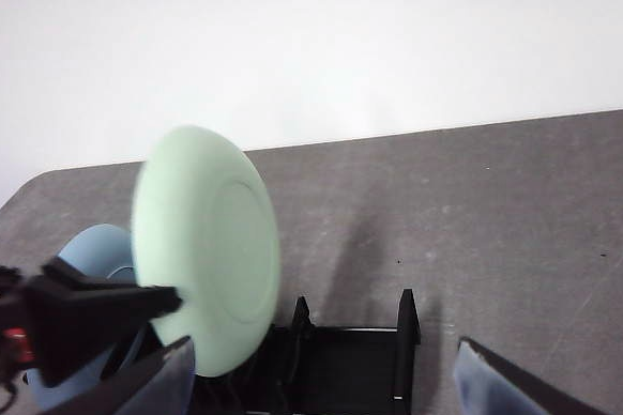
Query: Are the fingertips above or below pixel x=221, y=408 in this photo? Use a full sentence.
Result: In the photo, the fingertips are above pixel x=221, y=408.
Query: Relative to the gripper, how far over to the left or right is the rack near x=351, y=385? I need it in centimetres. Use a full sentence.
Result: The sideways correction needed to align the end effector with the rack near x=351, y=385 is 2.7 centimetres right.
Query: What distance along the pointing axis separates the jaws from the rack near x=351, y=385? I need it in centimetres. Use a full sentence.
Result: In the pointing direction, the distance still to close between the jaws and the rack near x=351, y=385 is 29.7 centimetres.
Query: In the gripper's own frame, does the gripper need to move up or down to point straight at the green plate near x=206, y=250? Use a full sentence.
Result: In the gripper frame, the vertical direction toward the green plate near x=206, y=250 is down.
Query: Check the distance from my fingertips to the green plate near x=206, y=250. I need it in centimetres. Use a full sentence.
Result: The gap between the jaw tips and the green plate near x=206, y=250 is about 23.9 centimetres.
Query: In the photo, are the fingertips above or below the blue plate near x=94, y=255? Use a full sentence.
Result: In the photo, the fingertips are below the blue plate near x=94, y=255.
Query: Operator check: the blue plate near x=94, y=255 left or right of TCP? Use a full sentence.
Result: Relative to my fingers, the blue plate near x=94, y=255 is on my left.
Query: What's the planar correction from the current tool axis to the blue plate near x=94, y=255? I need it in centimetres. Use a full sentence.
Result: In gripper coordinates, pointing the fingers straight at the blue plate near x=94, y=255 calls for a shift of 21.7 centimetres left and 9.2 centimetres down.
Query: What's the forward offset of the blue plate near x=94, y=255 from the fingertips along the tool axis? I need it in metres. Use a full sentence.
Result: Counting only the direction the gripper points, the blue plate near x=94, y=255 is ahead of the jaw tips by 0.310 metres.
